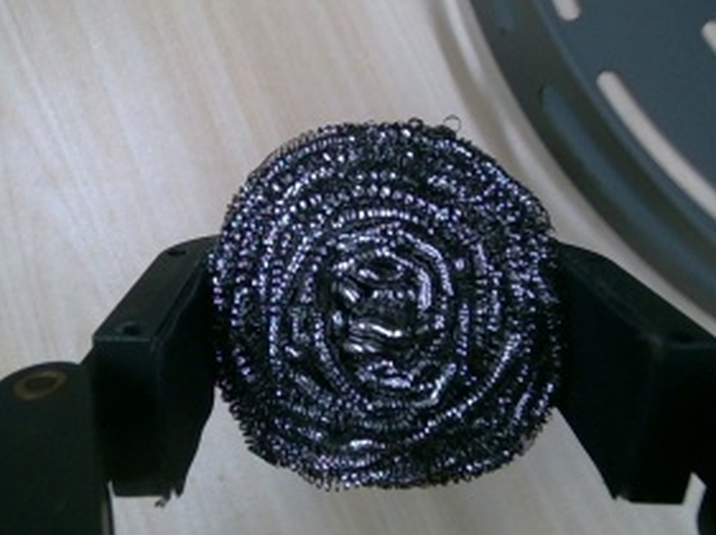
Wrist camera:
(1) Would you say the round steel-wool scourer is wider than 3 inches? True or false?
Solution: False
